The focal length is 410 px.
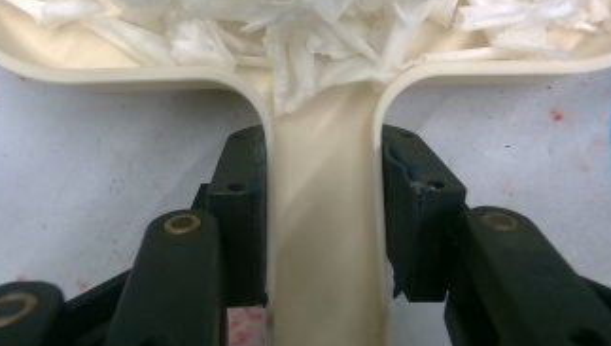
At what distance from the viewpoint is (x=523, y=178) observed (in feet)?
0.36

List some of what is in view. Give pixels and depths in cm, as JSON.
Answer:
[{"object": "scoop tray", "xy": [324, 292], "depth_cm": 9.6}]

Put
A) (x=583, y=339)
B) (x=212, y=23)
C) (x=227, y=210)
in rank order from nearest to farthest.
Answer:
(x=583, y=339)
(x=227, y=210)
(x=212, y=23)

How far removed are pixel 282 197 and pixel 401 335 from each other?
4.9cm

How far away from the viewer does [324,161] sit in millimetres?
100

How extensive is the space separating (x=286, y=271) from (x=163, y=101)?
5.7cm

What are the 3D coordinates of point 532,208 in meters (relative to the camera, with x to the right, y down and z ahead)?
(0.060, 0.010, 0.109)

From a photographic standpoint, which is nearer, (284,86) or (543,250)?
(543,250)

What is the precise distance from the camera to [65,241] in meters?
0.11

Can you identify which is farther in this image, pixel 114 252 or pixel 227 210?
pixel 114 252

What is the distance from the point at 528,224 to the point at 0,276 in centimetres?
13.2

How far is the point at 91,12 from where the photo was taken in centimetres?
9.8

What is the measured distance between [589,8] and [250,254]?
0.324 ft

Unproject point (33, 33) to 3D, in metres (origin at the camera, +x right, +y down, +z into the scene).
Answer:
(-0.067, -0.034, 0.100)

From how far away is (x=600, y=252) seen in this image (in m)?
0.11

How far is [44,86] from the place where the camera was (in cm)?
11.3

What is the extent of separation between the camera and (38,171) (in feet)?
0.37

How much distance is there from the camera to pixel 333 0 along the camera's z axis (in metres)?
0.09
